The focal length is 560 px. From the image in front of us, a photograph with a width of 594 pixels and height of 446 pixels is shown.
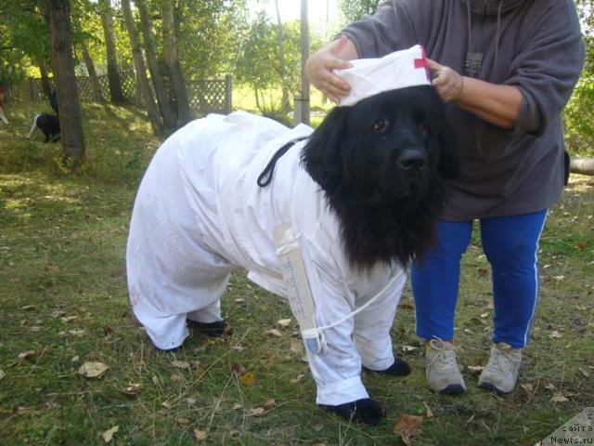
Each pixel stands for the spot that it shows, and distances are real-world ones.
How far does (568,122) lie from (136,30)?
8.81 meters

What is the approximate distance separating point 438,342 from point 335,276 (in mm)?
721

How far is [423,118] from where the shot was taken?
1.95 m

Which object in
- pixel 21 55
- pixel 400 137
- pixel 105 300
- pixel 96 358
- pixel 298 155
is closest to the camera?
pixel 400 137

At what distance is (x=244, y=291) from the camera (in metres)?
3.85

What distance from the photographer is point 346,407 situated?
225 cm

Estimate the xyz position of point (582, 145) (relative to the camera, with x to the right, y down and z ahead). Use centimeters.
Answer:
(467, -127, 909)

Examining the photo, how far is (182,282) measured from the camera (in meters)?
2.83

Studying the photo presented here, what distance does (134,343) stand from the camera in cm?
298

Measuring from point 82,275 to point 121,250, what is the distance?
634 mm

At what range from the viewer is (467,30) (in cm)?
214

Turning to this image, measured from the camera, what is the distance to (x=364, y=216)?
2.02m

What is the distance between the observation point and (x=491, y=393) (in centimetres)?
250

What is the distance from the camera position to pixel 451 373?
8.12ft

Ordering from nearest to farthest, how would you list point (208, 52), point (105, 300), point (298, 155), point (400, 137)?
point (400, 137)
point (298, 155)
point (105, 300)
point (208, 52)

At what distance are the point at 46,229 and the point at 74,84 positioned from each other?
10.8ft

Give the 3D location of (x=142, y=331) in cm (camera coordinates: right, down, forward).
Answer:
(-86, 60, 311)

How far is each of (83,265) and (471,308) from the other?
282 centimetres

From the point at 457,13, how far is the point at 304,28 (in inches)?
331

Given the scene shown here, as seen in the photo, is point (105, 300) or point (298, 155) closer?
point (298, 155)

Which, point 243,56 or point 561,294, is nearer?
point 561,294

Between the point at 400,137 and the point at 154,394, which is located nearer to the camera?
the point at 400,137

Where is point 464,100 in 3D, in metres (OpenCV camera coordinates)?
(0.58, -0.42, 1.94)
